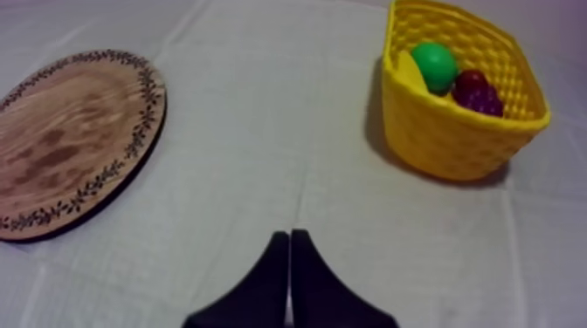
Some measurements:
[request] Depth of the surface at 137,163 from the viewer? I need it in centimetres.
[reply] It's 29.8 cm away.
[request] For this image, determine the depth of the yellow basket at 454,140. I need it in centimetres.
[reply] Looks like 27.1 cm.
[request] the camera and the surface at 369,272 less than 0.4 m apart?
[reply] yes
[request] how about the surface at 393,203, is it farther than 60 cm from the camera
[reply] no
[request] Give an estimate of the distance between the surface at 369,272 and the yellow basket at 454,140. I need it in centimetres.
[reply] That's roughly 13.3 cm.
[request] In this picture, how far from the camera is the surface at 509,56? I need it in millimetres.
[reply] It's roughly 357 mm from the lens.
